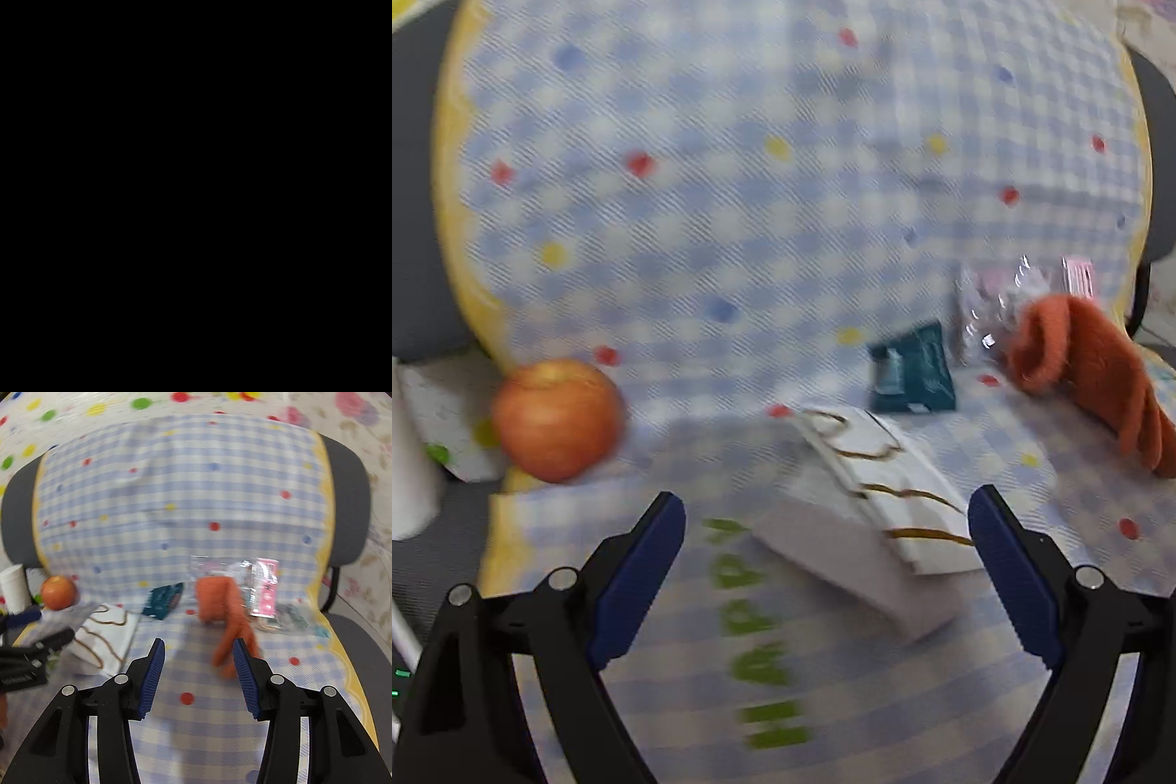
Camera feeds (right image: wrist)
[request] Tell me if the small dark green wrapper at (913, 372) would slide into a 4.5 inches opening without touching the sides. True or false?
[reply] true
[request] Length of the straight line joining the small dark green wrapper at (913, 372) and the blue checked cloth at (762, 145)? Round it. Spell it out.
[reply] seven inches
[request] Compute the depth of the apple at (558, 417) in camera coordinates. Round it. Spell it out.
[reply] seven inches
